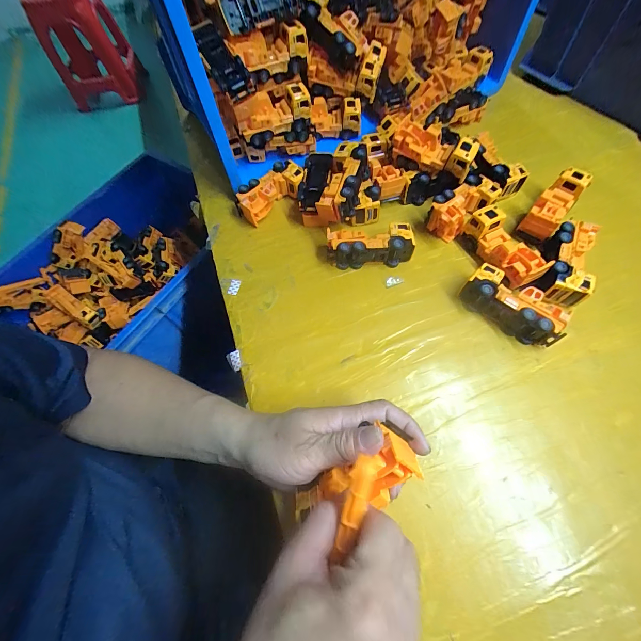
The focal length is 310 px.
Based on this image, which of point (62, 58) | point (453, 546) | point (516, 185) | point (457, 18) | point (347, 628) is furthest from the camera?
point (62, 58)

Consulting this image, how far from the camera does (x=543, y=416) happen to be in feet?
0.98

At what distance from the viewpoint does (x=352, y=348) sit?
341 mm

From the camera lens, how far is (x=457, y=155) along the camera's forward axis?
369 millimetres

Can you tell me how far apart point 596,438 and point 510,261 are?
191 millimetres

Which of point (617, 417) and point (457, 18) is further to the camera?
point (457, 18)

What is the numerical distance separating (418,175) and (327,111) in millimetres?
188

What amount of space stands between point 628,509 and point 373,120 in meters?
0.56

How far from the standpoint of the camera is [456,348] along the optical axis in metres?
0.33

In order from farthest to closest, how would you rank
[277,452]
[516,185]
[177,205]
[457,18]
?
[177,205] > [457,18] > [516,185] > [277,452]

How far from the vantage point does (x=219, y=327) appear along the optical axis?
0.66m

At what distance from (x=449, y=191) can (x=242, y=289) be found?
0.935ft

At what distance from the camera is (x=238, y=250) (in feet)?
1.34

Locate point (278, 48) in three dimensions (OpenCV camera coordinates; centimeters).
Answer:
(-5.3, -34.1, 38.4)

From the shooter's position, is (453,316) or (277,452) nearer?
(277,452)

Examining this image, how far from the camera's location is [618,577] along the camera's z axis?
244 mm

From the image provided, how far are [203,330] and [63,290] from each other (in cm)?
28.5

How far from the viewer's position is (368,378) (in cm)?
32.5

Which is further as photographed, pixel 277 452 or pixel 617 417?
pixel 617 417

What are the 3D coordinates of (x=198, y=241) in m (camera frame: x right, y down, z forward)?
(-0.336, -0.218, 0.844)

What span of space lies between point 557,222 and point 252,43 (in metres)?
0.41

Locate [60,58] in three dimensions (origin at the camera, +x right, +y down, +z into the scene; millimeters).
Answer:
(-1486, -1498, 1753)

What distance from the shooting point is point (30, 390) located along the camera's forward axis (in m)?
0.24
